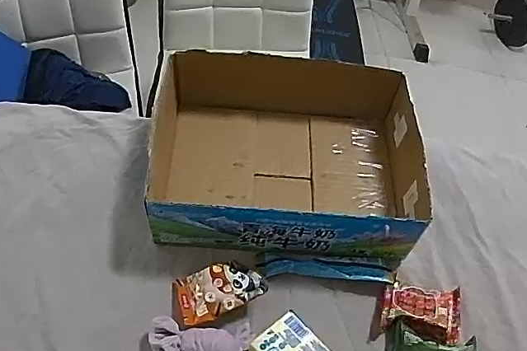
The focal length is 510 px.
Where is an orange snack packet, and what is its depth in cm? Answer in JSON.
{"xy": [215, 292], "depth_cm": 58.5}
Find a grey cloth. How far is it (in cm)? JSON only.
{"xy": [0, 288], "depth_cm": 61.2}
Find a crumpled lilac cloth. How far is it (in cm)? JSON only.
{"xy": [199, 346], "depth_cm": 55.7}
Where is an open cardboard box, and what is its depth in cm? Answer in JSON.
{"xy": [285, 107], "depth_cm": 74.3}
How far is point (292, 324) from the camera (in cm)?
56.2
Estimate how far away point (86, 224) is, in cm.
66.2
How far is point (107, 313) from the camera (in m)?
0.606
